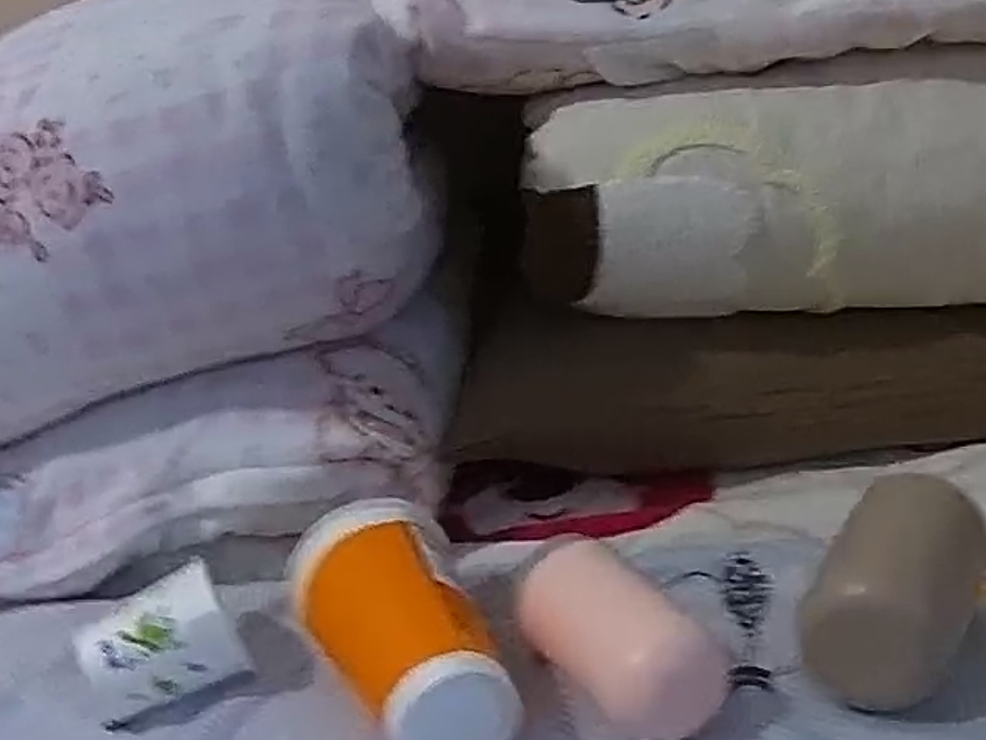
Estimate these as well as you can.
Versus the white paper cup at [170, 642], is the pink cup at [595, 620] further right or further left in the image?
a. left
b. right
Answer: b. right
Keeping the white paper cup at [170, 642] where it is, which way must the orange cup at [386, 614] be moved to reach it, right or left?
a. left
b. right
Answer: a. left
Based on the photo, is the pink cup at [595, 620] narrow enough to grip with fingers that open to 3.4 cm?
a. Yes
b. No
Answer: b. No
Is the white paper cup at [170, 642] narrower than a width of 10 cm?
a. Yes
b. No
Answer: a. Yes
